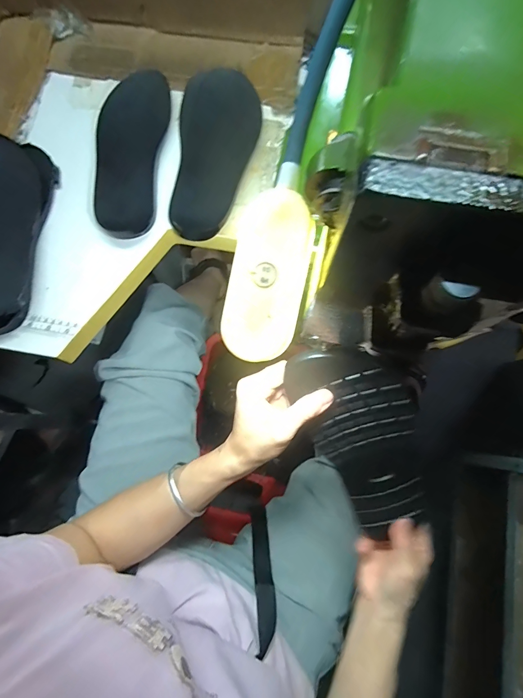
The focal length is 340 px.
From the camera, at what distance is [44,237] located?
45.5cm

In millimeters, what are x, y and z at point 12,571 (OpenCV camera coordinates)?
(-184, 164, 251)

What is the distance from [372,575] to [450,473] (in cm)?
62.7

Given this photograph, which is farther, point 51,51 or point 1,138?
point 51,51

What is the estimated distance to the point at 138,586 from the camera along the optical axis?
1.100 ft

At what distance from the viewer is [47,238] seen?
456 mm

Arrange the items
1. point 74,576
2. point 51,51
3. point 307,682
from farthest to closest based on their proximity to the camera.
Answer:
point 51,51, point 307,682, point 74,576

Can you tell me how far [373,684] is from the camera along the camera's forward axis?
1.191 ft

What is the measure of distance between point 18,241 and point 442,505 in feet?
3.60

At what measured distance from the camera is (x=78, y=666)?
0.21m

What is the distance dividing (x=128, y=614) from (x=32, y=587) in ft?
0.24

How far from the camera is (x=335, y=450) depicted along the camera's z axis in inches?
13.86

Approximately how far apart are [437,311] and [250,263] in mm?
83

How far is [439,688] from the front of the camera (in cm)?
80.3

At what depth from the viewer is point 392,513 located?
15.14 inches

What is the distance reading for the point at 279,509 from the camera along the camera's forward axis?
1.844 feet

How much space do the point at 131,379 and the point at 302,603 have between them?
1.300ft

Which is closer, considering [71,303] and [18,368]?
[71,303]

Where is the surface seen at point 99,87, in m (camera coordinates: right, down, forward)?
(-0.250, -0.403, 0.524)

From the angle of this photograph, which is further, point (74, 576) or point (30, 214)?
point (30, 214)

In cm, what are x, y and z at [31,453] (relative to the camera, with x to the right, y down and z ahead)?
(-57.0, 25.8, 84.0)

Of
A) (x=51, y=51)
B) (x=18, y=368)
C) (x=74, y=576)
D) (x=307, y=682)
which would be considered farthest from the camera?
(x=18, y=368)

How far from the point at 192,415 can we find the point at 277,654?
33.9 centimetres
